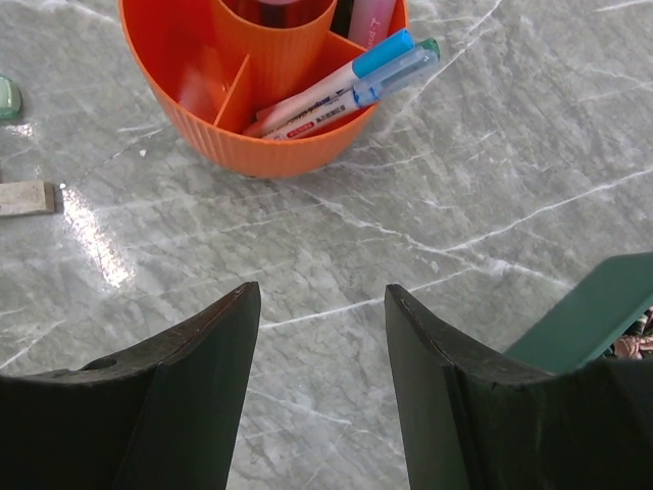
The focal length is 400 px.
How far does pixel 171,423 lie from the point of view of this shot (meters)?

0.073 meters.

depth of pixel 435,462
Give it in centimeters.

7.8 centimeters.

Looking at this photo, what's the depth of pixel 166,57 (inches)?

9.8 inches.

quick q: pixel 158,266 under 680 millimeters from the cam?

Yes.

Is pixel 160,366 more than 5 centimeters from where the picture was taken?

Yes.

